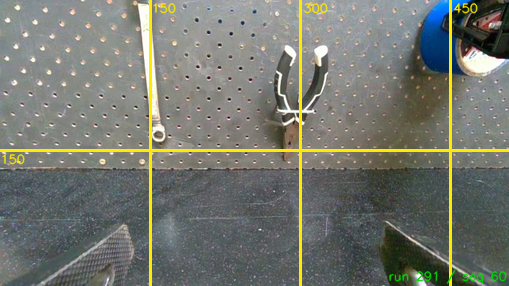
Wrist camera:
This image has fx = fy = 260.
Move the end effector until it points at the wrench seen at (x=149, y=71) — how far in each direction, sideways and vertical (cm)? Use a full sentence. To line the gripper up with the wrench seen at (x=149, y=71), it should move 13.3 cm to the left and 1.4 cm up.
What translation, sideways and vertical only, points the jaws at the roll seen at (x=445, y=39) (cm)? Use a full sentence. Lining the jaws up with the roll seen at (x=445, y=39) requires a translation of 20.8 cm to the right and 5.0 cm up.
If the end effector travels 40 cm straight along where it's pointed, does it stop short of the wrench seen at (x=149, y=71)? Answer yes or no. No
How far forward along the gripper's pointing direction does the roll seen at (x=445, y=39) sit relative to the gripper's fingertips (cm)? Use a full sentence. The approach-axis offset between the TCP and the roll seen at (x=445, y=39) is 25.7 cm.
